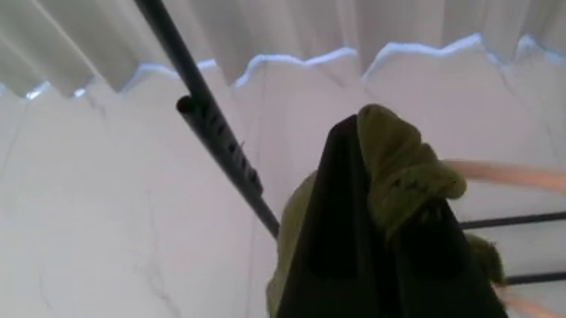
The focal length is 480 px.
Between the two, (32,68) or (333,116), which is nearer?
(333,116)

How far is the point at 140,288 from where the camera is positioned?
4.076 feet

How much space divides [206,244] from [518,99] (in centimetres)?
95.0

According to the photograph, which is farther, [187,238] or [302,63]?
[302,63]

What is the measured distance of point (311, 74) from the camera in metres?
1.446

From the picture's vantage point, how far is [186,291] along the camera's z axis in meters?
1.212

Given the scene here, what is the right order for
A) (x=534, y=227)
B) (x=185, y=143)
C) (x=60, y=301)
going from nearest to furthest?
(x=534, y=227) → (x=60, y=301) → (x=185, y=143)

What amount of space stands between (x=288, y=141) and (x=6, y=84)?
36.90 inches

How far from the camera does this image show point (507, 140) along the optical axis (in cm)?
121.5

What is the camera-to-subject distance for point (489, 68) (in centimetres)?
132.7

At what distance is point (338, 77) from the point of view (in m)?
1.420

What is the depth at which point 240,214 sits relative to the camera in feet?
4.196

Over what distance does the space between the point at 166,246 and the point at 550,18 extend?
121.9cm

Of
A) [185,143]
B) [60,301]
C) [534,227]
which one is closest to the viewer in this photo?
[534,227]

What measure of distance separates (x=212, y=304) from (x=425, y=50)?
0.944 meters

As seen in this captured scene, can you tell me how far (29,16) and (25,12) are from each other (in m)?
0.015

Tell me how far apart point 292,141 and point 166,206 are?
395 mm

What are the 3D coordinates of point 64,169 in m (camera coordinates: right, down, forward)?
(-0.647, 0.029, 1.463)

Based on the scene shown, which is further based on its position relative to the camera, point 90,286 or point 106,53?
point 106,53

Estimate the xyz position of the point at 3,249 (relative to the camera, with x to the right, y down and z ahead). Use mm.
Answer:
(-771, 250, 1378)

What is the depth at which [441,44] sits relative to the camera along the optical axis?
4.443 ft

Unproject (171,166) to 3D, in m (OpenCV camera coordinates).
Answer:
(-0.315, 0.020, 1.394)

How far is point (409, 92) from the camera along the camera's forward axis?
134.5cm
